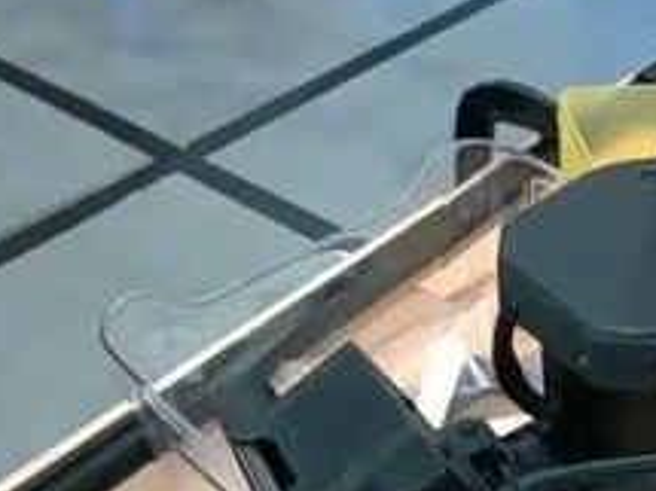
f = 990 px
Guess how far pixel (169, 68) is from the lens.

9.1 feet

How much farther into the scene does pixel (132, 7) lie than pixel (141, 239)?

3.0 feet

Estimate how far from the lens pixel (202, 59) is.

9.2 feet

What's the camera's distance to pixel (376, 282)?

2.1 feet

